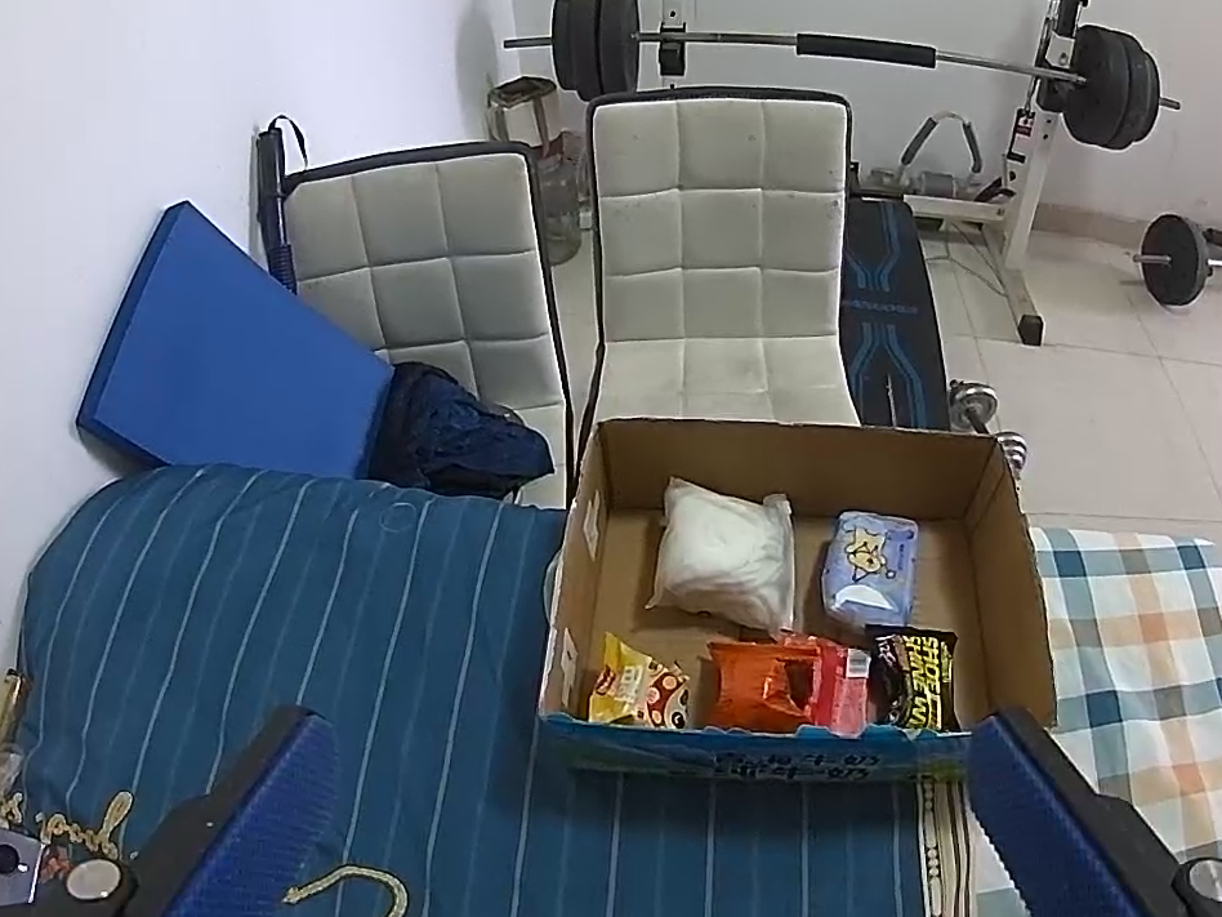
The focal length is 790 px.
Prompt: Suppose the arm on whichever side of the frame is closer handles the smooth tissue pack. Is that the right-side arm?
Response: yes

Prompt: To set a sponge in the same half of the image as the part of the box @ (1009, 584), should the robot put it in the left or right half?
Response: right

